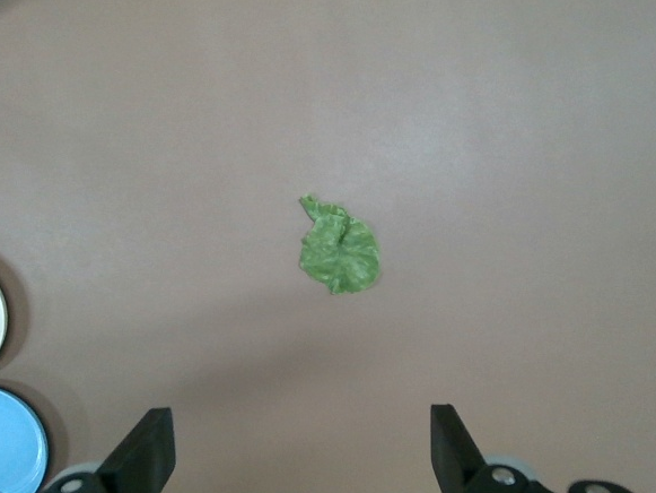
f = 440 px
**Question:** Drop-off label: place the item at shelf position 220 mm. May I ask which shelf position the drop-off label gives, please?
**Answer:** The label gives a shelf position of 220 mm.

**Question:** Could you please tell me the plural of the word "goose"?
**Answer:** It is "geese".

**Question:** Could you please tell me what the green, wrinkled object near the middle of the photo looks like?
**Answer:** It looks like a piece of a leafy green, such as lettuce.

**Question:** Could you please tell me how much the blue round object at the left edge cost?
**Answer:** Sorry, the photo can't show that.

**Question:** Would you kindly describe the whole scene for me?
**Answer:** The view looks down on a plain, beige-grey surface with one small green item near the centre. Two dark gripper fingers reach in from the bottom edge. At the left edge, a blue round object and part of a pale one are only partly in view.

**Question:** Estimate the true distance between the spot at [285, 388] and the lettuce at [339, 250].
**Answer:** 208 mm

